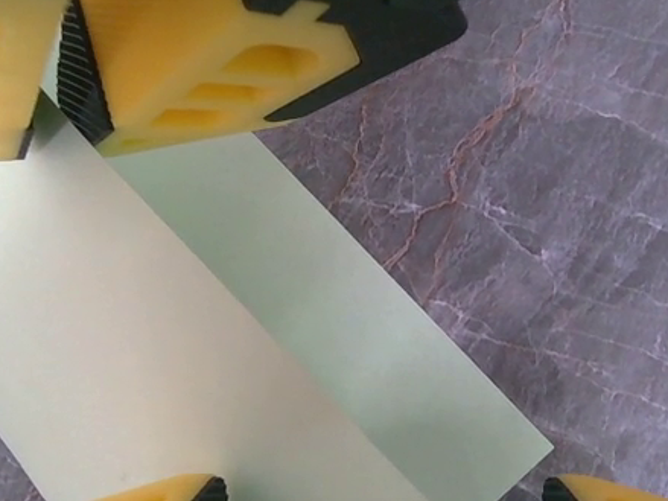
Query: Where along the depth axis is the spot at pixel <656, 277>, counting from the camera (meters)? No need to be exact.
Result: 0.12 m
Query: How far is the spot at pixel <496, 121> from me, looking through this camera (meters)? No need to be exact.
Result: 0.13 m
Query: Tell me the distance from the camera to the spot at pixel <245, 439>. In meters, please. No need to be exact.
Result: 0.09 m
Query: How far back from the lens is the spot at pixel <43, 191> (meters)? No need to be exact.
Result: 0.10 m
